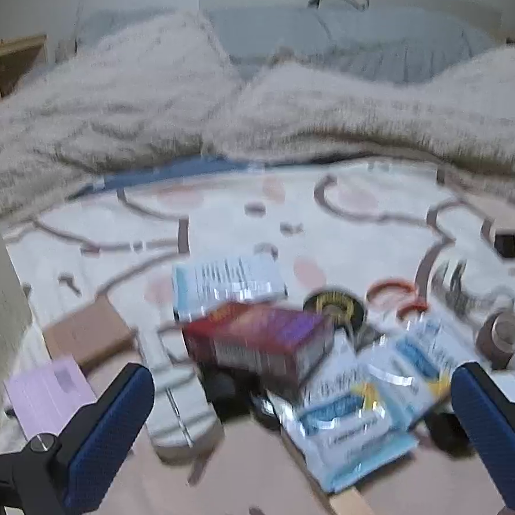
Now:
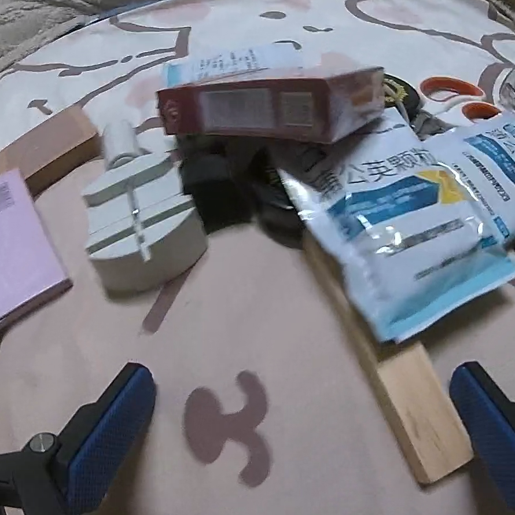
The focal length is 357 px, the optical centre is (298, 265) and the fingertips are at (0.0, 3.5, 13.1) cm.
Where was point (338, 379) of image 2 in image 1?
[307, 508]
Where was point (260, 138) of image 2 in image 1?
[254, 372]
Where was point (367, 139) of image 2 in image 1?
[322, 363]
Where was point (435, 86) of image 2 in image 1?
[379, 289]
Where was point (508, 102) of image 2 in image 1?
[437, 293]
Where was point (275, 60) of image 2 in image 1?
[259, 273]
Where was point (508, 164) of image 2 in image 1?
[422, 363]
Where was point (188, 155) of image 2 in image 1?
[206, 372]
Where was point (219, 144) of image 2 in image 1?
[227, 368]
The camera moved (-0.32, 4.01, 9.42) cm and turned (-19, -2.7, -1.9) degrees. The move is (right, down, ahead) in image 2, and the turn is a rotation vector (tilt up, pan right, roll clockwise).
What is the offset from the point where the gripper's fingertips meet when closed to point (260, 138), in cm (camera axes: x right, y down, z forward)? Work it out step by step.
Same point in image 1: (254, 372)
Lens distortion: too large to triangulate
Depth by eye ≈ 13.9 cm
Right of the camera ≈ -1.6 cm
Down from the camera ≈ -5.2 cm
Offset = (right, down, depth) - fingertips = (-1.6, -5.2, 13.9) - (0.0, 3.5, 13.1) = (-1.6, -8.7, 0.8) cm
Is that point where the fingertips would close? no
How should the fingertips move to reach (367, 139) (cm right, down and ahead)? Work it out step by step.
Same point in image 1: (322, 363)
Lens distortion: too large to triangulate
Depth by eye ≈ 13.9 cm
Right of the camera ≈ 2.8 cm
Down from the camera ≈ -5.2 cm
Offset = (right, down, depth) - fingertips = (2.8, -5.2, 13.9) - (0.0, 3.5, 13.1) = (2.8, -8.7, 0.8) cm
Is that point where the fingertips would close? no
